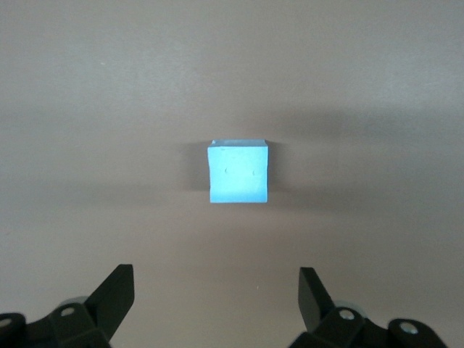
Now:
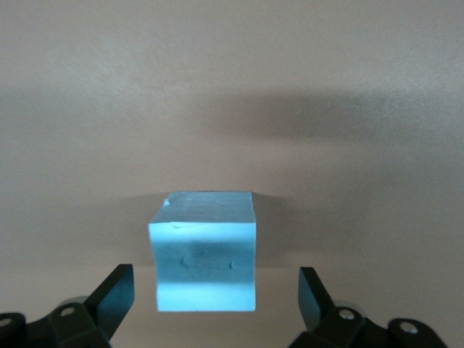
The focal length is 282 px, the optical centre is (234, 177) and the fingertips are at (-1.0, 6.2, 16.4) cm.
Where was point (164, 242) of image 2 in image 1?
[216, 158]
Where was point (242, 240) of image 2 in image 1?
[260, 157]
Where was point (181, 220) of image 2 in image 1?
[226, 145]
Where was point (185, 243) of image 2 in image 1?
[228, 159]
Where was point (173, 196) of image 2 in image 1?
[216, 140]
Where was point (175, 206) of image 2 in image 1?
[219, 143]
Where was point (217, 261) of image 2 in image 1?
[246, 170]
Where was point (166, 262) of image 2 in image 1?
[216, 171]
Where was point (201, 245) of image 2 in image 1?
[237, 160]
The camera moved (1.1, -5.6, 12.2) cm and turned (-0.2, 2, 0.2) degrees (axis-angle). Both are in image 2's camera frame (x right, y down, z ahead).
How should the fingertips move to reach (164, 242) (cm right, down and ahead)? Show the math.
Same point in image 1: (216, 158)
Lens distortion: small
Without the rotation = (216, 158) rotated by (0.2, -2, -0.2) degrees = (206, 157)
Parallax in y = 157 - 242 = -85 px
Pixels from centre = 157 - 177 = -20 px
Depth = (focal length × move down - pixels from centre × move ahead) / parallax = (282 × (-5.6) - (-20) × 12.2) / (-85) = (-1579.2 - (-244)) / (-85) = -1335.2 / (-85) = 15.7 cm
Right of the camera = (x - centre x) × depth / focal length = (164 - 234) × 15.7 / 282 = -3.9 cm
Down from the camera = (y - centre y) × depth / focal length = (242 - 177) × 15.7 / 282 = 3.6 cm
Offset = (right, down, depth) - fingertips = (-3.9, 3.6, 15.7) - (-1.0, 6.2, 16.4) = (-2.9, -2.6, -0.7) cm
Between the fingers? no
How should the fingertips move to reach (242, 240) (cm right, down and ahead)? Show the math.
Same point in image 1: (260, 157)
Lens distortion: small
Without the rotation = (260, 157) rotated by (0.2, -2, -0.2) degrees = (250, 156)
Parallax in y = 156 - 240 = -84 px
Pixels from centre = 156 - 177 = -21 px
Depth = (focal length × move down - pixels from centre × move ahead) / parallax = (282 × (-5.6) - (-21) × 12.2) / (-84) = (-1579.2 - (-256.2)) / (-84) = -1323 / (-84) = 15.8 cm
Right of the camera = (x - centre x) × depth / focal length = (242 - 234) × 15.8 / 282 = 0.4 cm
Down from the camera = (y - centre y) × depth / focal length = (240 - 177) × 15.8 / 282 = 3.5 cm
Offset = (right, down, depth) - fingertips = (0.4, 3.5, 15.8) - (-1.0, 6.2, 16.4) = (1.4, -2.7, -0.6) cm
Between the fingers? no
